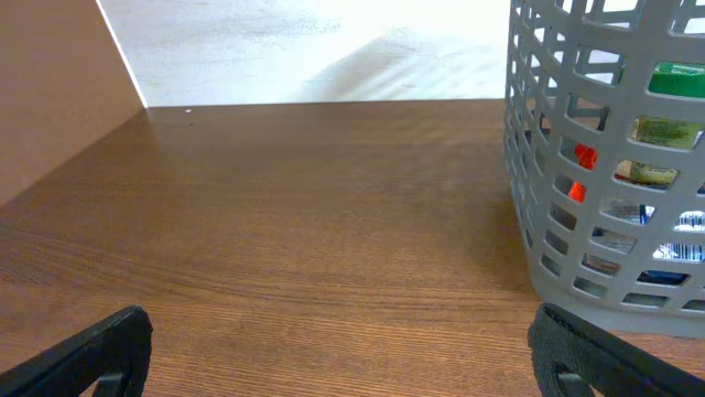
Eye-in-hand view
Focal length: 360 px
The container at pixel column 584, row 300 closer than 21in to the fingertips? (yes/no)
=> Yes.
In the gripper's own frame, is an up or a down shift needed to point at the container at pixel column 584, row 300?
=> Down.
